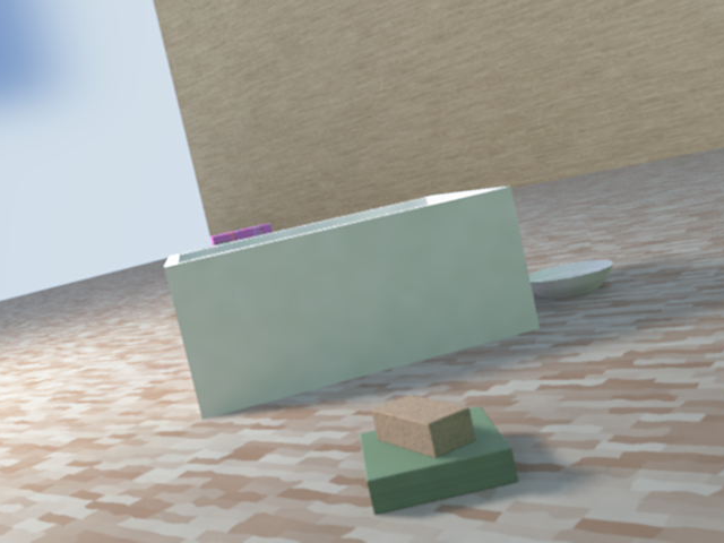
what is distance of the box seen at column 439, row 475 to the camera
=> approximately 51 centimetres
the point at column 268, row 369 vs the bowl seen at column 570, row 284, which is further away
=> the bowl seen at column 570, row 284
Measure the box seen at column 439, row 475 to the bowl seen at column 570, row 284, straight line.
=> approximately 59 centimetres
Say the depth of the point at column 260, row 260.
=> approximately 87 centimetres
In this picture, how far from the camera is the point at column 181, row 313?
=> approximately 86 centimetres
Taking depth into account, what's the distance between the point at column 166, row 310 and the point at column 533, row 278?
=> approximately 125 centimetres
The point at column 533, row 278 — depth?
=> approximately 115 centimetres
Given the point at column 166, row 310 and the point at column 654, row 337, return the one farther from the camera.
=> the point at column 166, row 310
